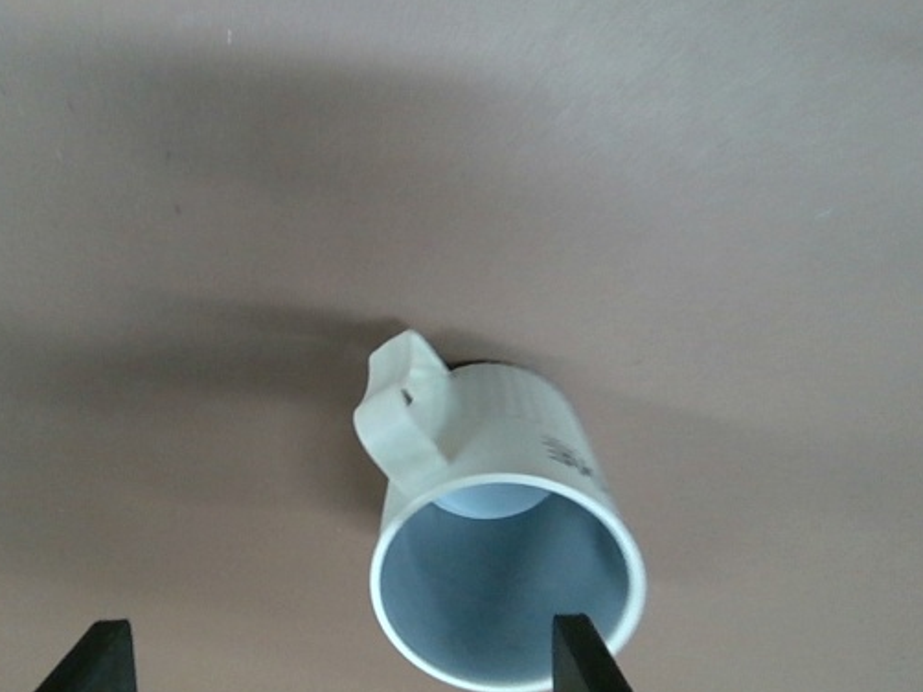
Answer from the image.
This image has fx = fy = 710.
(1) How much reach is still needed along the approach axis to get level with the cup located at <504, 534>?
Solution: 127 mm.
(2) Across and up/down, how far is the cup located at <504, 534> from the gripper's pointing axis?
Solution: 58 mm right; 24 mm down.
